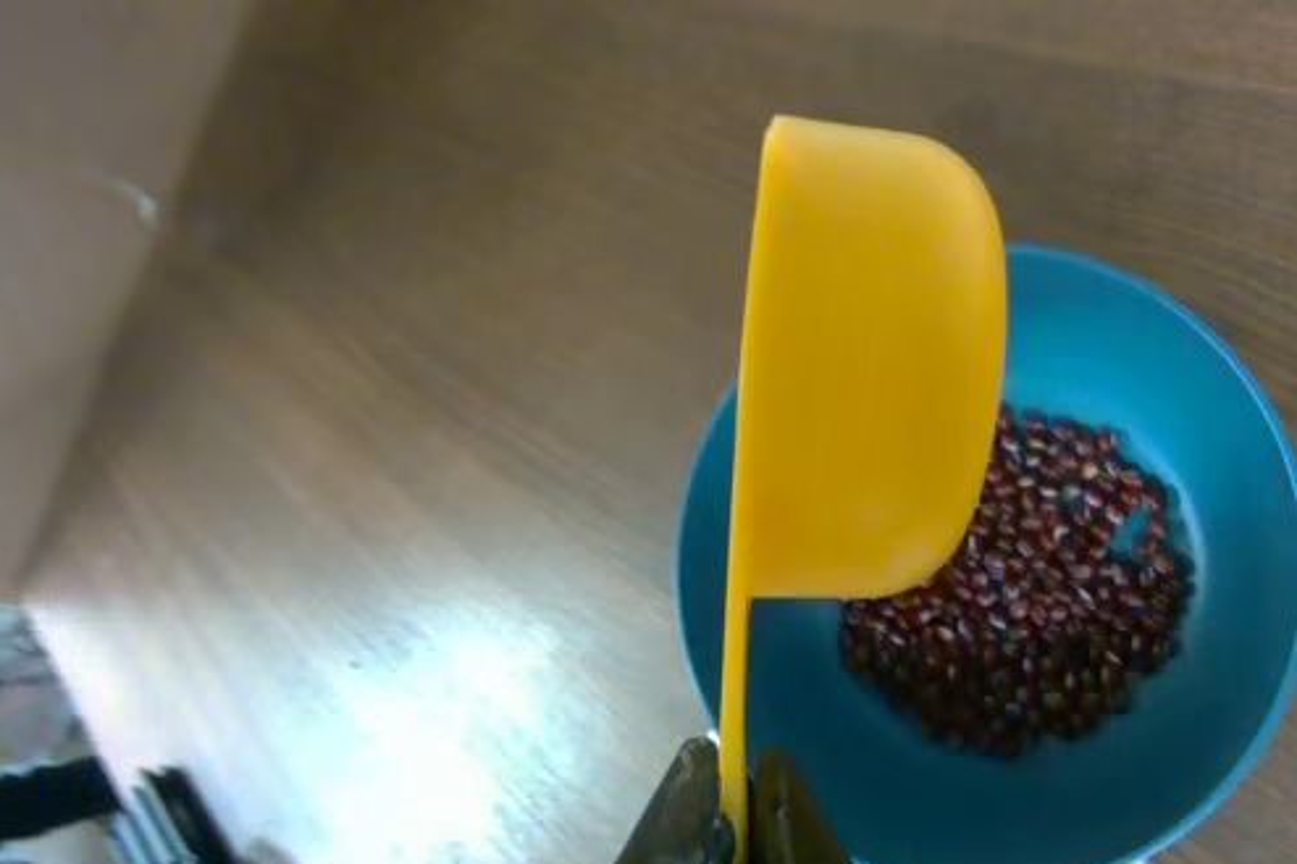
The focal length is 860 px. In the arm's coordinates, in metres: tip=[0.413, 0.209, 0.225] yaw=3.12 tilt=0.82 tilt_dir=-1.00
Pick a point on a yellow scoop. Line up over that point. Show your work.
Yellow scoop: at (872, 324)
Spot straight below the gripper: (1074, 710)
Error right in the picture ≈ 0.016 m, ignoring height (the point only appears left of the landing spot because of the viewpoint)
Error up in the picture ≈ 0.051 m
Picture right, in the arm's axes = (cos(yaw), sin(yaw)) = (cos(3.12), sin(3.12)) = (-1.000, 0.022)
Picture up, in the arm's axes = (-sin(yaw), cos(yaw)) = (-0.022, -1.000)
Move = error right × picture right + error up × picture up = 0.016 × (-1.000, 0.022) + 0.051 × (-0.022, -1.000) = (-0.017, -0.051) m
Goal = tip + move = (0.413, 0.209) + (-0.017, -0.051) = (0.396, 0.158) m
Length of the move = √((-0.017)² + (-0.051)²) = 0.054 m
Lined up before moving (within 0.02 m)? 0.054 ≥ 0.02, so no
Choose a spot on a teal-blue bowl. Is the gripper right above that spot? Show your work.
Teal-blue bowl: at (959, 823)
Spot straight below the gripper: (1074, 710)
Error right in the picture ≈ -0.028 m
Error up in the picture ≈ -0.031 m
Picture right, in the arm's axes = (cos(yaw), sin(yaw)) = (cos(3.12), sin(3.12)) = (-1.000, 0.022)
Picture up, in the arm's axes = (-sin(yaw), cos(yaw)) = (-0.022, -1.000)
Move = error right × picture right + error up × picture up = -0.028 × (-1.000, 0.022) + (-0.031) × (-0.022, -1.000) = (0.029, 0.030) m
Goal = tip + move = (0.413, 0.209) + (0.029, 0.030) = (0.442, 0.239) m
Length of the move = √(0.029² + 0.030²) = 0.042 m
Lined up (within 0.02 m)? 0.042 ≥ 0.02, so no
